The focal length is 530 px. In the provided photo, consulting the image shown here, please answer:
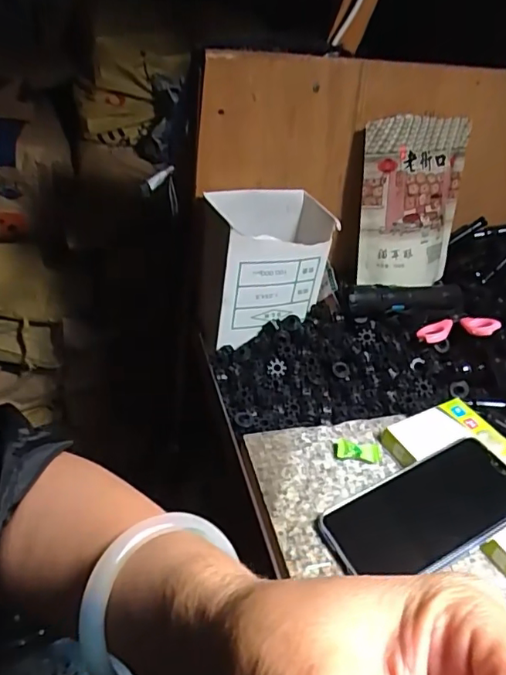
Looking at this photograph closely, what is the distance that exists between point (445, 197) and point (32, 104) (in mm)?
743

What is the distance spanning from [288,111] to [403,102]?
0.447 ft

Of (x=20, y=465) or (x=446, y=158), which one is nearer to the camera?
(x=20, y=465)

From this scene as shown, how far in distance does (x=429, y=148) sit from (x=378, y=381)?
0.264 m

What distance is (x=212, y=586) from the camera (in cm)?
17.1

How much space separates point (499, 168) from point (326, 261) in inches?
11.10

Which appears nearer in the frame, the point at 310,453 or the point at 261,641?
the point at 261,641

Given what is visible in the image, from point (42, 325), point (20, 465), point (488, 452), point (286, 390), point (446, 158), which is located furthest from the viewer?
point (42, 325)

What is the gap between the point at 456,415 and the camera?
0.498 meters

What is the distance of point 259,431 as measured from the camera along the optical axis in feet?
1.578

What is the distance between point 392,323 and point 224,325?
7.47 inches

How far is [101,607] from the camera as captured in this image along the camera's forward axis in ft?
0.651

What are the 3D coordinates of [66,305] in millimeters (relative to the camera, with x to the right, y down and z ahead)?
(-394, -69, 1124)

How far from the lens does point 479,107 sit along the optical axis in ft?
1.969

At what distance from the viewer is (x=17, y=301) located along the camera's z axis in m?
1.035

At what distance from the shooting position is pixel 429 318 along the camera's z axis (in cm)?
60.8

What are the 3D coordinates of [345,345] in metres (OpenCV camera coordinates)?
(0.102, 0.009, 0.585)

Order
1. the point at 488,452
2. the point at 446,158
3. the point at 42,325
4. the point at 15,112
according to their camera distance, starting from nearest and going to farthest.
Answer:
the point at 488,452 → the point at 446,158 → the point at 15,112 → the point at 42,325

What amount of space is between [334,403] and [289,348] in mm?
75

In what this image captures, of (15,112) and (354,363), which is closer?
(354,363)

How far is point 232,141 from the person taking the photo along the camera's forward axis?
1.785 feet

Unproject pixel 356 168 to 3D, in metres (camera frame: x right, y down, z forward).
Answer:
(0.118, -0.192, 0.598)

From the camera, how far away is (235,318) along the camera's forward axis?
0.565m
